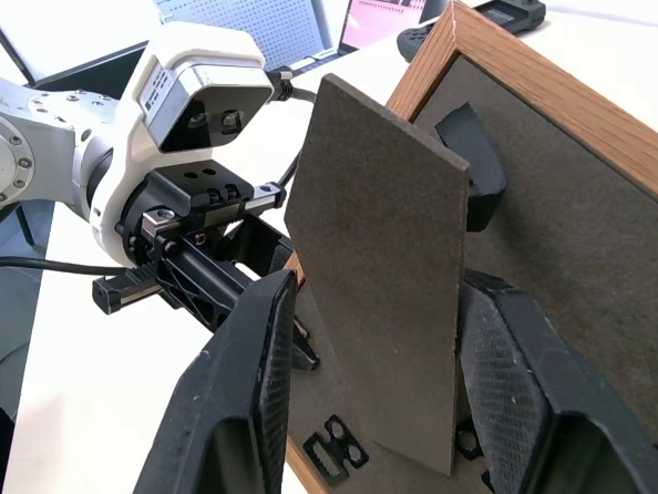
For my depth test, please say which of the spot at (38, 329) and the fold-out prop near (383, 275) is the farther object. the spot at (38, 329)
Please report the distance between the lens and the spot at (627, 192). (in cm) 9.5cm
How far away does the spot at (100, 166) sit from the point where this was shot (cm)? 20.8cm
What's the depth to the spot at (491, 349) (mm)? 76mm
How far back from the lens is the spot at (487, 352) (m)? 0.078m
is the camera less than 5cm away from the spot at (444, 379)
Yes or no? no
